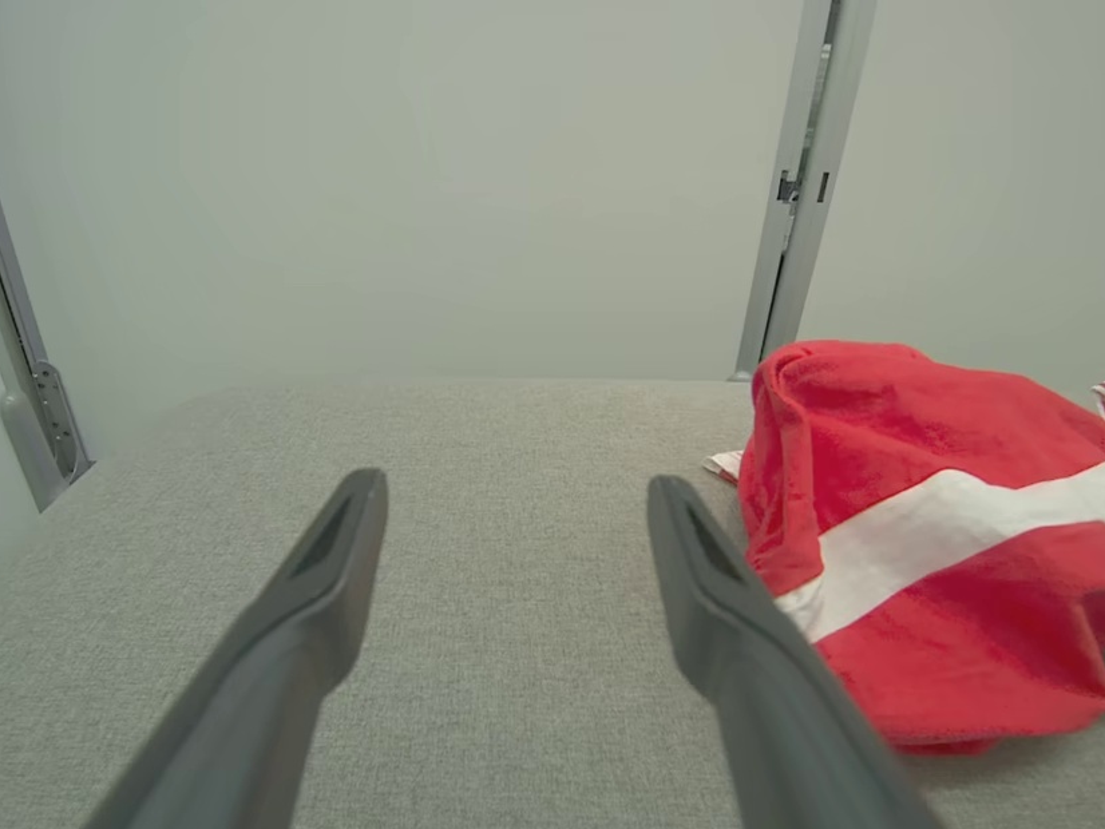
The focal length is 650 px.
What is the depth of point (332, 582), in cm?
8.2
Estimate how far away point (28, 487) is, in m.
0.832
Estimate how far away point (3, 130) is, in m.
0.768
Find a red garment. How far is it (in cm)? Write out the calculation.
Position in the image: (951, 536)
Endpoints: (833, 341), (1082, 727)
Apparent size = sqrt((1082 - 833)^2 + (727 - 341)^2) = 459 px
Physical size: about 17.2 cm
Depth = focal length * physical size / apparent size = 650 * 17.2 / 459 = 24.4 cm
